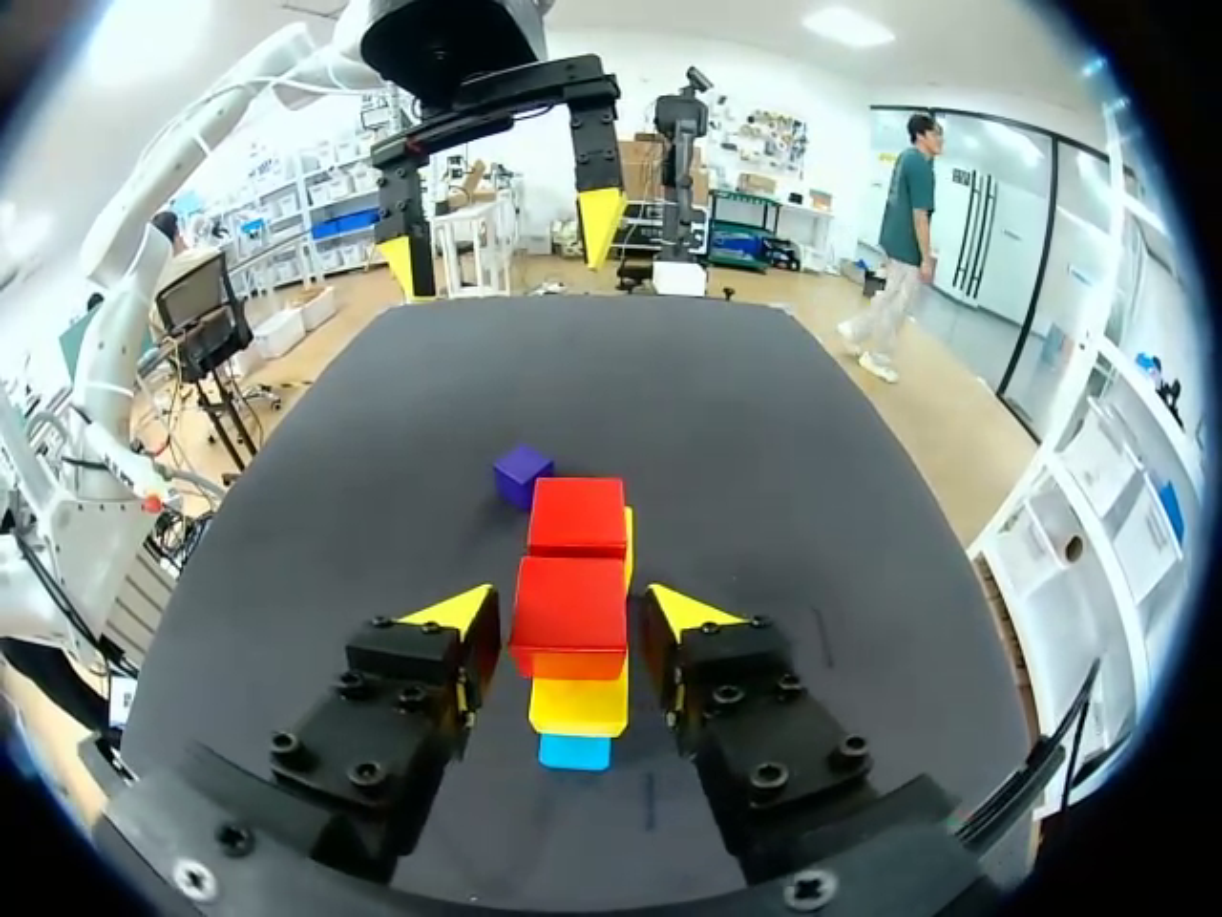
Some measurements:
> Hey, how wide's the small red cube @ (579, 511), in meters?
0.029 meters
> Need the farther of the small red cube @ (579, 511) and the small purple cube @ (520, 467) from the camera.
The small purple cube
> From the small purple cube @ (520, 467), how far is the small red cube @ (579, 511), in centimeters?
14.9 centimeters
